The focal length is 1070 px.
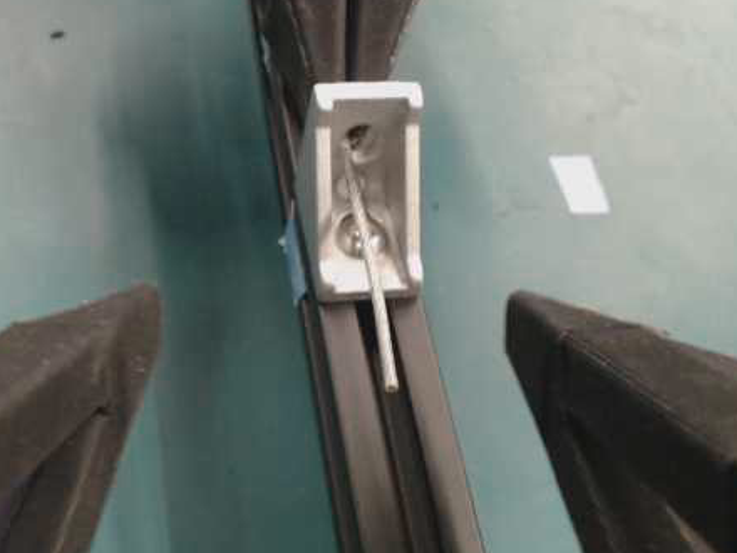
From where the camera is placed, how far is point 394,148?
19.0 centimetres

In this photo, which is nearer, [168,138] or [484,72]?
[168,138]

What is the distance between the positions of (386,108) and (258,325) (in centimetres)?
6.2

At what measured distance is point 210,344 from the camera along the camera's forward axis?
219mm

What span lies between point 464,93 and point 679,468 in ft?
0.60

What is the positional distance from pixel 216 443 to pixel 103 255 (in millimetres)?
50

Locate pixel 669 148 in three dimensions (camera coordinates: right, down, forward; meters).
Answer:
(0.077, -0.033, 0.276)

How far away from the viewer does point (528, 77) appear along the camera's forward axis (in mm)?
283

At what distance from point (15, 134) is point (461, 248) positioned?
0.347 ft

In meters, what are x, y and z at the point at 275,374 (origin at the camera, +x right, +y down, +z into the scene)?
(-0.019, 0.020, 0.218)

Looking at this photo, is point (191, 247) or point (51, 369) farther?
point (191, 247)

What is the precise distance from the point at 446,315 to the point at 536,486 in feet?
0.14

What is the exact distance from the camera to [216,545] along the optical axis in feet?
0.64

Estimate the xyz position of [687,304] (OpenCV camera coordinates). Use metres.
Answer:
(0.073, 0.006, 0.248)

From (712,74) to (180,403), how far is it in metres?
0.18

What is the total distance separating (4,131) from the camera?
24.1 cm

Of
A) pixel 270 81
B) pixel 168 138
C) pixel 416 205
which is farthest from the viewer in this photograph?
pixel 168 138

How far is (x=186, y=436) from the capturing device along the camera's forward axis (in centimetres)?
20.6

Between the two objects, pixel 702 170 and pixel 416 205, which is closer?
pixel 416 205

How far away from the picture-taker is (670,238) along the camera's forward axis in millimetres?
258

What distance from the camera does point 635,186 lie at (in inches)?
10.50

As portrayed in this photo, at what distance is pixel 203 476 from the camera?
0.20 metres

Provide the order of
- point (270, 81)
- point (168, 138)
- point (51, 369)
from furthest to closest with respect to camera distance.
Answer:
1. point (168, 138)
2. point (270, 81)
3. point (51, 369)
